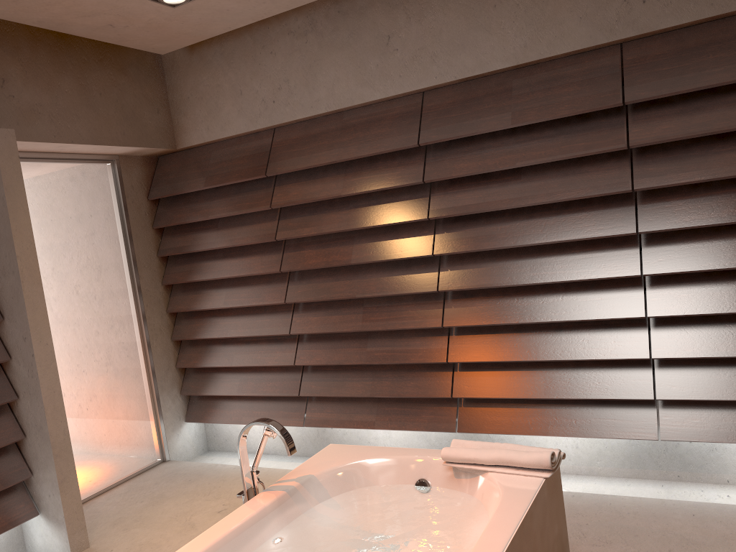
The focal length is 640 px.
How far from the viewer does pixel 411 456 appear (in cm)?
229

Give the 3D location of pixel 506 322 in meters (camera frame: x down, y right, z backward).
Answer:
(0.23, 0.69, -3.16)

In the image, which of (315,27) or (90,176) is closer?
(315,27)

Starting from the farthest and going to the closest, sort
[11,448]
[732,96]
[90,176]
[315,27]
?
[90,176] → [315,27] → [11,448] → [732,96]

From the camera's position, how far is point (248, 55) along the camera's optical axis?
12.3 ft

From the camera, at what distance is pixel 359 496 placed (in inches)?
87.3

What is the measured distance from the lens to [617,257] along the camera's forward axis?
2.91 metres

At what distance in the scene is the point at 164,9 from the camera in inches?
120

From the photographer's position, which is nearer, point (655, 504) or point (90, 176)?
point (655, 504)

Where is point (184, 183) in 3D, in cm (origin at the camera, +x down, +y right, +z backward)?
(-59, -117, -407)

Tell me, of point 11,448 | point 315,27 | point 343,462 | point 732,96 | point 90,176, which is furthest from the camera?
point 90,176

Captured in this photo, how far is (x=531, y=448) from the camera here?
207 centimetres

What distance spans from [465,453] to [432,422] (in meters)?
1.35

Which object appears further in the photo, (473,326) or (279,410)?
(279,410)

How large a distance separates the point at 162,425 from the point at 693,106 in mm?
3519

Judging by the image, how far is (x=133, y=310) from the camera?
4067mm

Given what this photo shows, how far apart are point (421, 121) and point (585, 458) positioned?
1.92m

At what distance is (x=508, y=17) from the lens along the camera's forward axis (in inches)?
119

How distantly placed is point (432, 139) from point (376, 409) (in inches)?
60.6

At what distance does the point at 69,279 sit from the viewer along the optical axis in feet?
12.1

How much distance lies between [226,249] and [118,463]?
1.46 metres

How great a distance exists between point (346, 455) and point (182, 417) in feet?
7.45

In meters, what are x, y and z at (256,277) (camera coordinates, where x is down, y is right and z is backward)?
(0.01, -0.69, -3.97)
